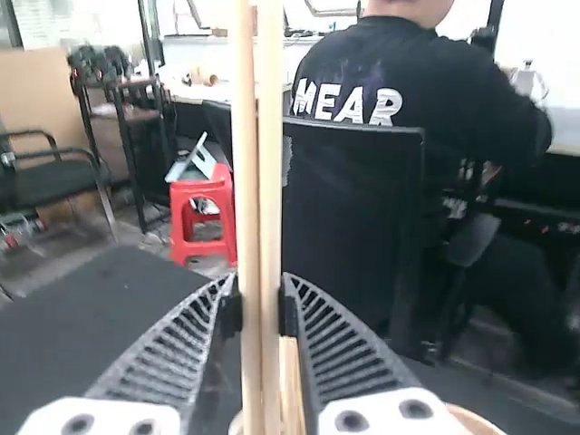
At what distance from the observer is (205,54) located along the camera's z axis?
9.355 ft

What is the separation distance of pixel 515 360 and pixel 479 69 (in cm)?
105.2

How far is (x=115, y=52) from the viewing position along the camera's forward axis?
204.4cm

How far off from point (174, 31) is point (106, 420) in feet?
10.457

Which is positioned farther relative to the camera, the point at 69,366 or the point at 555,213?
the point at 555,213

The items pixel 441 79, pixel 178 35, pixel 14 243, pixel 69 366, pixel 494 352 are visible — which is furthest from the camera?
pixel 178 35

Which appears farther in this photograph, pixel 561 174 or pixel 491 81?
pixel 561 174

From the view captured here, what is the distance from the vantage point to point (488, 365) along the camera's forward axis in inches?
51.40

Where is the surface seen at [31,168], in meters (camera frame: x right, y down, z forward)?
(-1.218, -0.209, 1.985)

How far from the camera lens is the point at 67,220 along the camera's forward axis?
2352mm

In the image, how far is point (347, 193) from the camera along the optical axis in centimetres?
73.1

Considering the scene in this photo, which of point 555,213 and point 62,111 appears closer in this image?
point 555,213

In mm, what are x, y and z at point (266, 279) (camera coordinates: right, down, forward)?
(-5, 21, 126)

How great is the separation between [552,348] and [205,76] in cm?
215.4

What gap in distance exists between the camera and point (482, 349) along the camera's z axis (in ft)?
4.463

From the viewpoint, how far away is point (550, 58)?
170.5cm

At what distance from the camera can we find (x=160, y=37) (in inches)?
115.36

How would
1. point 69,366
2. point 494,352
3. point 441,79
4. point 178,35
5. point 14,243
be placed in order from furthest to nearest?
point 178,35 → point 14,243 → point 494,352 → point 441,79 → point 69,366

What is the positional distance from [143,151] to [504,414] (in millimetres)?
2223

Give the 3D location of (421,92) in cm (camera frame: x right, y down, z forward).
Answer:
(22.1, -19.2, 66.7)

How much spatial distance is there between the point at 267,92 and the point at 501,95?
678mm

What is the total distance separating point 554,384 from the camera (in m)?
1.228

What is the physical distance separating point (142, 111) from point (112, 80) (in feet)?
0.693
